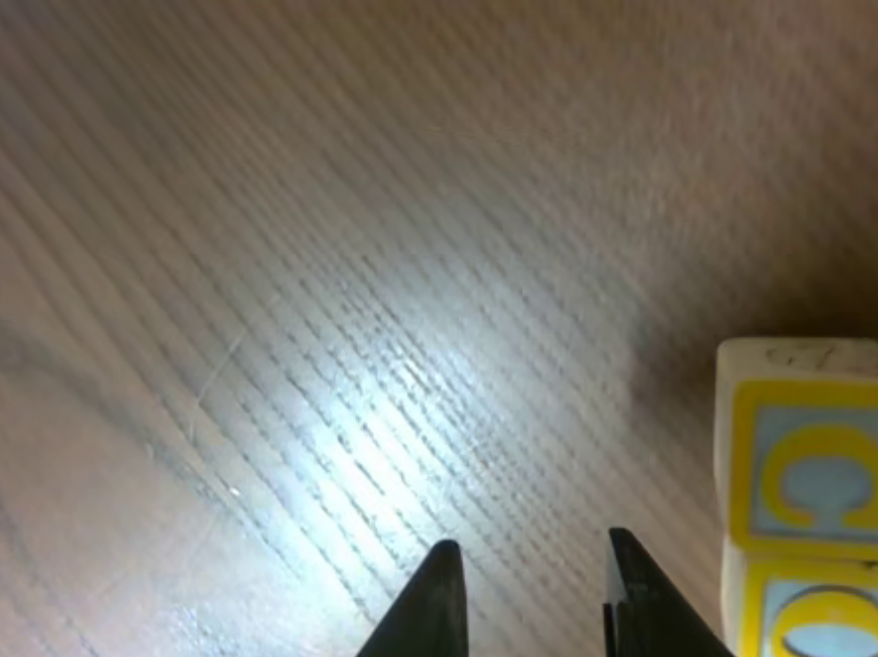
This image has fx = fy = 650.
fingertip-to-block located at column 833, row 622 displacement (metres; count right and up and forward as positive):
(0.052, -0.012, 0.005)
